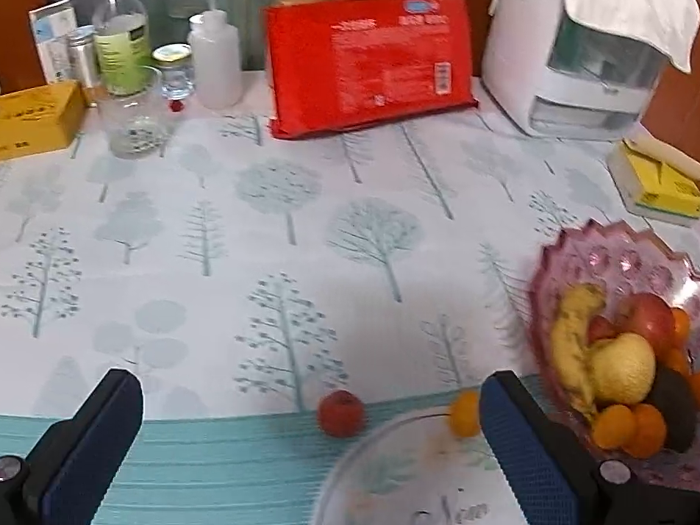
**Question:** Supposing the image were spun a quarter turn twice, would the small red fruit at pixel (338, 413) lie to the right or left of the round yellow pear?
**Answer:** right

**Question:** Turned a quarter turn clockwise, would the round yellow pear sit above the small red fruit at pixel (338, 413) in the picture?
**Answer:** no

